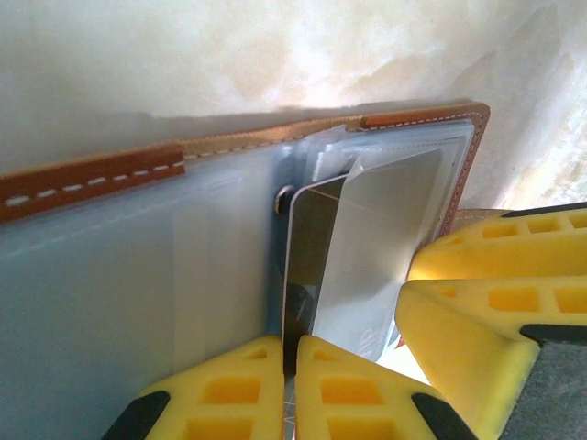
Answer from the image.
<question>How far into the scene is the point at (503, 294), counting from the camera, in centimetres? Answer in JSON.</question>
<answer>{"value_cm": 8.6}</answer>
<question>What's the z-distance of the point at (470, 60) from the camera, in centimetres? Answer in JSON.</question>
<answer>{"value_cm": 9.9}</answer>
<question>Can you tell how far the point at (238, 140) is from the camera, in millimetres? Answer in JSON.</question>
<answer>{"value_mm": 63}</answer>
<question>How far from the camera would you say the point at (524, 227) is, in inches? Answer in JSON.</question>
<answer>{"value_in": 4.4}</answer>
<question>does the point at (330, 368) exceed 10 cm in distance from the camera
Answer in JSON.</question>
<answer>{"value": false}</answer>
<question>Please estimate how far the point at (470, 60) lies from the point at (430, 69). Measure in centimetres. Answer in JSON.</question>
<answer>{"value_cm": 1.8}</answer>
